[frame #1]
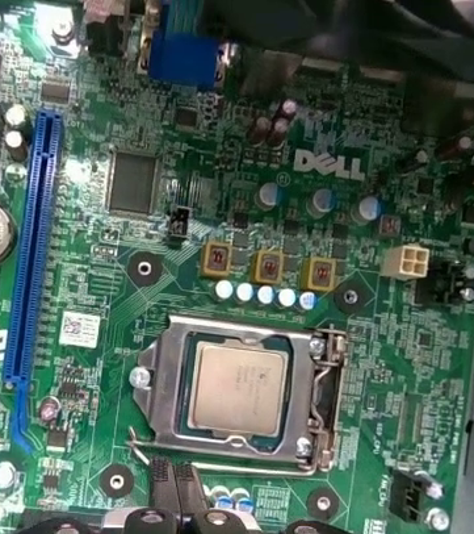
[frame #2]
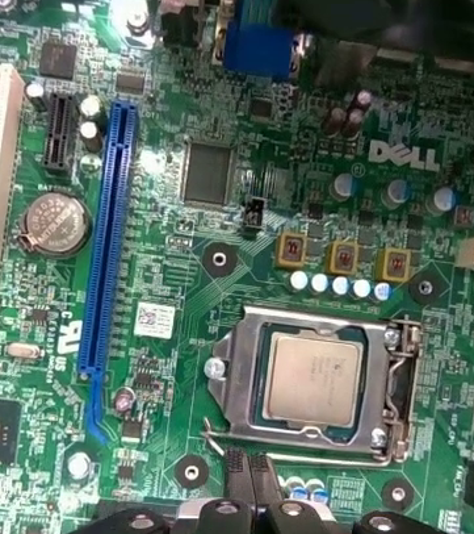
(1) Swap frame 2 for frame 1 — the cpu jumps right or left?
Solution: left
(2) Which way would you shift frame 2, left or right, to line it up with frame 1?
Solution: left
